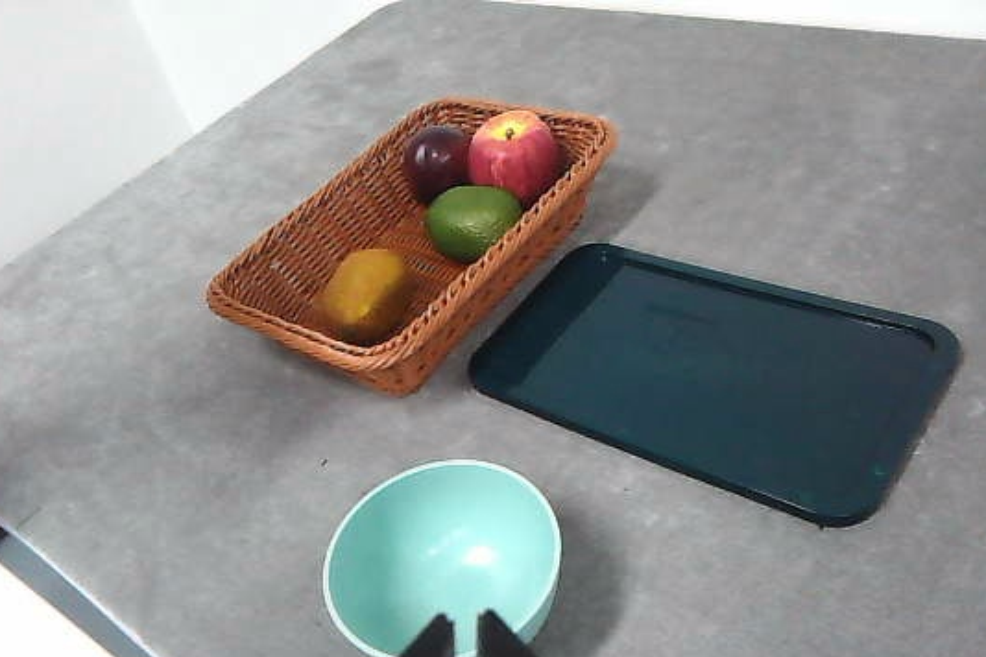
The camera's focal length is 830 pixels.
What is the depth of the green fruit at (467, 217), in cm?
60.5
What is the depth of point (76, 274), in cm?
78.4
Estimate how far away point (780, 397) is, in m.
0.492
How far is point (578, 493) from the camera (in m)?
0.484
